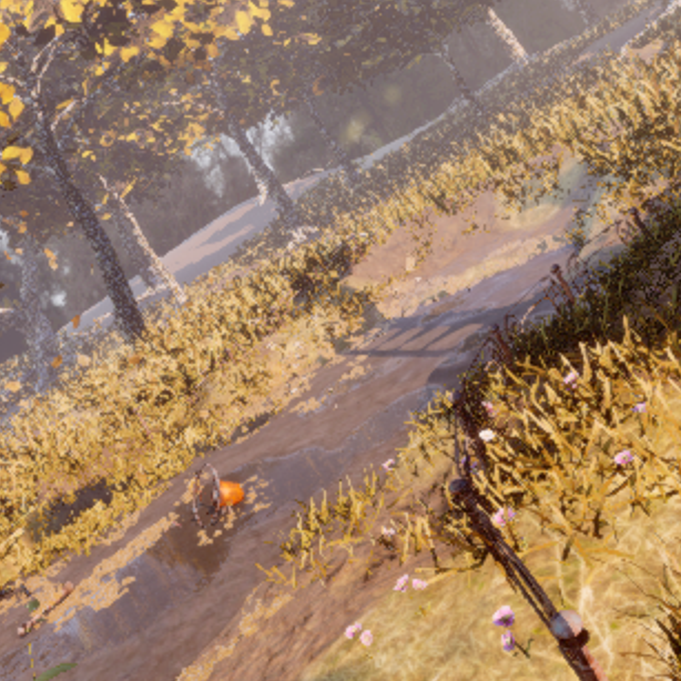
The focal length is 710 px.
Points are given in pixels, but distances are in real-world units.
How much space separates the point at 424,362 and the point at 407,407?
2192 millimetres

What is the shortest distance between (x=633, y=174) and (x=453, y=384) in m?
6.81

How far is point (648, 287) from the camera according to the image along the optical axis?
981 centimetres

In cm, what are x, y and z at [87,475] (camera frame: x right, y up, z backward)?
(-626, -321, -1745)

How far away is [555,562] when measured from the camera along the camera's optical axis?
579cm

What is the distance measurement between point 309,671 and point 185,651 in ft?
9.12

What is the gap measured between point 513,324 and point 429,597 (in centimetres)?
446

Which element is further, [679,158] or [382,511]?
[679,158]

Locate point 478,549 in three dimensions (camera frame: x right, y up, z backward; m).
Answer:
(1.15, -1.76, -6.83)

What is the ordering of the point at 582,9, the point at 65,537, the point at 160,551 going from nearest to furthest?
the point at 160,551 < the point at 65,537 < the point at 582,9

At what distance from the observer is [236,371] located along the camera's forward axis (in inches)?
814

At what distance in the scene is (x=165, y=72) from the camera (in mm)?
36782

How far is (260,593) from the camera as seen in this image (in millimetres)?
8974

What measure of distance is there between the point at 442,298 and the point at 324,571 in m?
12.5

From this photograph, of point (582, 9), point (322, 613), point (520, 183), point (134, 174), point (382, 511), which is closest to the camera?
point (322, 613)

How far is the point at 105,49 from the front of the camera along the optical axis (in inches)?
1141

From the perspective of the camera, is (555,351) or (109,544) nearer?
(555,351)

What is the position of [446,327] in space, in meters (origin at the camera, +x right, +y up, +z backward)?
(2.33, 0.44, -16.87)

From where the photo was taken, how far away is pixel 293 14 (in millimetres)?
53548

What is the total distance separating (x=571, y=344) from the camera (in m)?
9.47

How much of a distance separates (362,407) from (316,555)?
5.39 meters

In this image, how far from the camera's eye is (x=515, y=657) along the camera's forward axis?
530 cm

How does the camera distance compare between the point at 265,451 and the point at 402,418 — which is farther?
the point at 265,451
